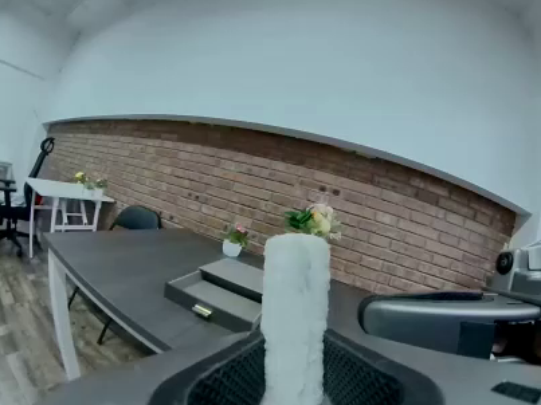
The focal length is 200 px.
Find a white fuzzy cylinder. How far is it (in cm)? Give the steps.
Position in the image: (294, 306)
Edge pixels: (260, 326), (325, 329)
Size in the image = √((325 - 260)² + (329 - 326)²) = 65 px
True size ≈ 3.1 cm
Distance from the camera = focal length × true size / size in the image = 200 × 3.1 / 65 = 9.5 cm
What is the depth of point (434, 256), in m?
0.92
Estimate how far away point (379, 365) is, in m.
0.06
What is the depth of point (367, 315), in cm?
11.5
